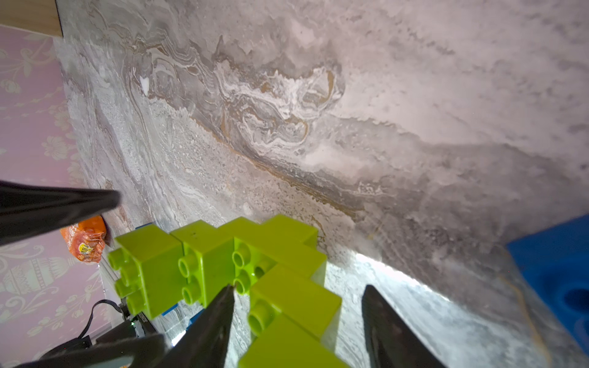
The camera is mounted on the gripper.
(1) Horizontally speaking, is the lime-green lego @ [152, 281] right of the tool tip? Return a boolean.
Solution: False
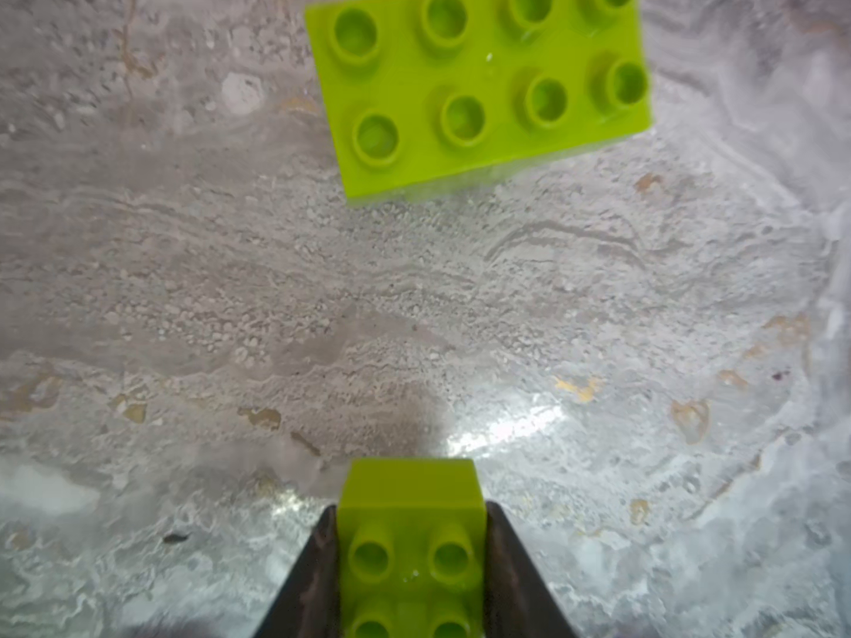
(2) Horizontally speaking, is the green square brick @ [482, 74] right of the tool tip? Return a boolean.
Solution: True
